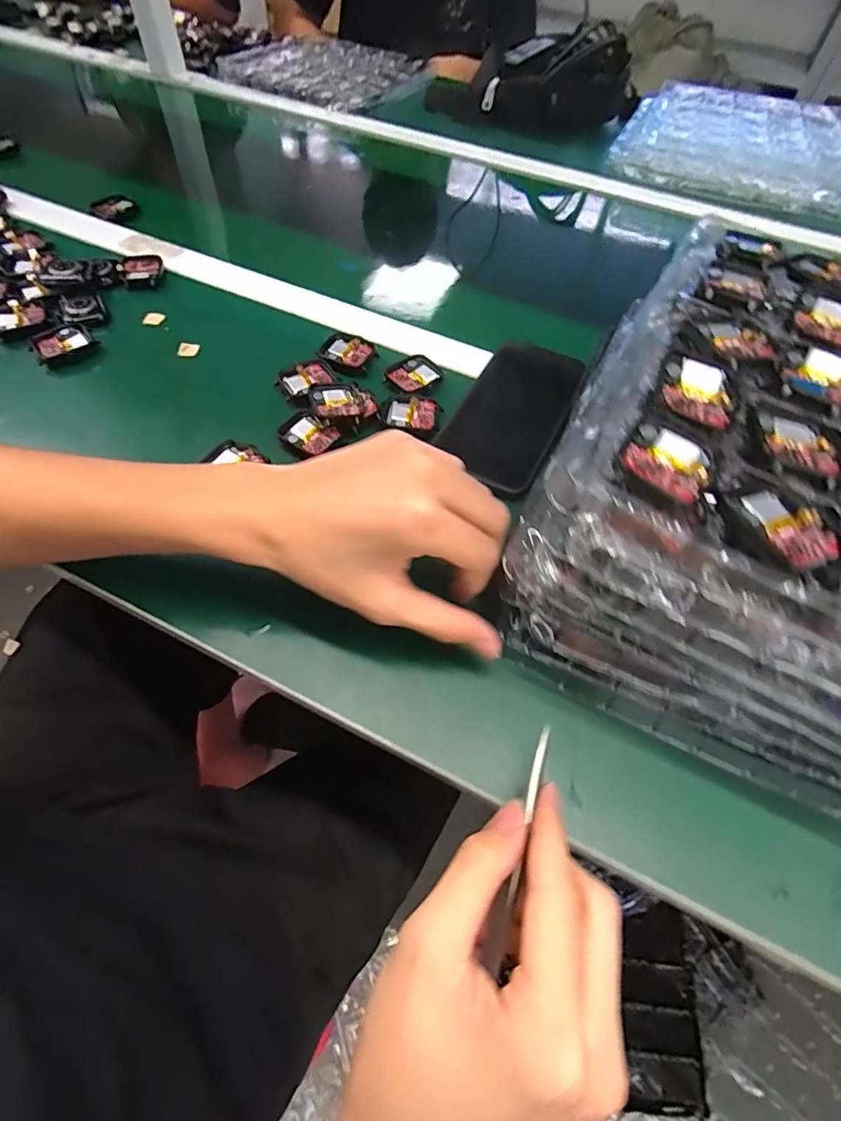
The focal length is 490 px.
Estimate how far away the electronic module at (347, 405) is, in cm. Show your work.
Edges: (308, 400), (377, 405)
Real size ≈ 5.3 cm
Size in pixels = √((377 − 308)² + (405 − 400)²) = 69 px
Depth = focal length × real size ÷ size in pixels = 490 × 5.3 ÷ 69 = 37.6 cm
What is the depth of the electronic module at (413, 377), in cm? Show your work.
Edges: (384, 374), (443, 374)
Real size ≈ 5.0 cm
Size in pixels = 443 − 384 = 59 px
Depth = focal length × real size ÷ size in pixels = 490 × 5.0 ÷ 59 = 41.5 cm
